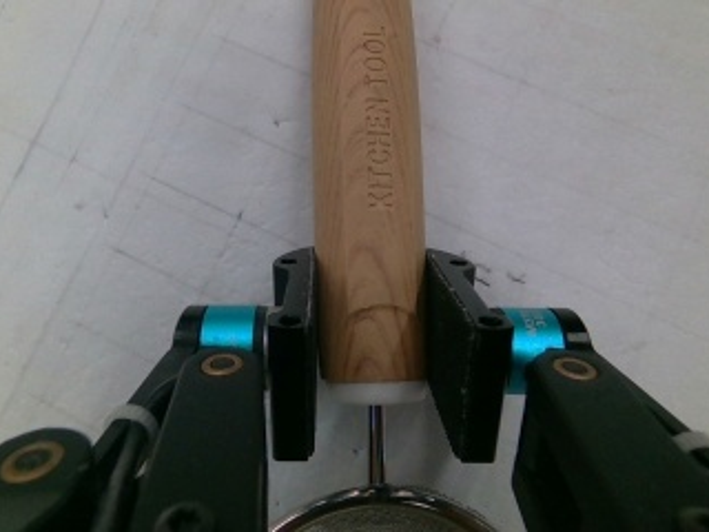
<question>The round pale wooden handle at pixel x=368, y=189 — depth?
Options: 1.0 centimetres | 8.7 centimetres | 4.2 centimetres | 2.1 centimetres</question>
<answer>8.7 centimetres</answer>
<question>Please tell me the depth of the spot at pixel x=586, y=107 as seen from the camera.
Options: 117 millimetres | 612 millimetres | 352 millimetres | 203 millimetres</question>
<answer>117 millimetres</answer>
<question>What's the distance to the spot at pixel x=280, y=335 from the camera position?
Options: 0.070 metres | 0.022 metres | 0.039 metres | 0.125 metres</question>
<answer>0.070 metres</answer>
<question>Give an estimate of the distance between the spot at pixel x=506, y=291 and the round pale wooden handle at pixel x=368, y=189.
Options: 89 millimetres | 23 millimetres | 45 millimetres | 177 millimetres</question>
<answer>45 millimetres</answer>
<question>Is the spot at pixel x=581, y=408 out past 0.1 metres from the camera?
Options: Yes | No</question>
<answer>No</answer>
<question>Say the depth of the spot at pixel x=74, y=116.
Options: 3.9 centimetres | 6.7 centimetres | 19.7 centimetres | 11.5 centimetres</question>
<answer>11.5 centimetres</answer>
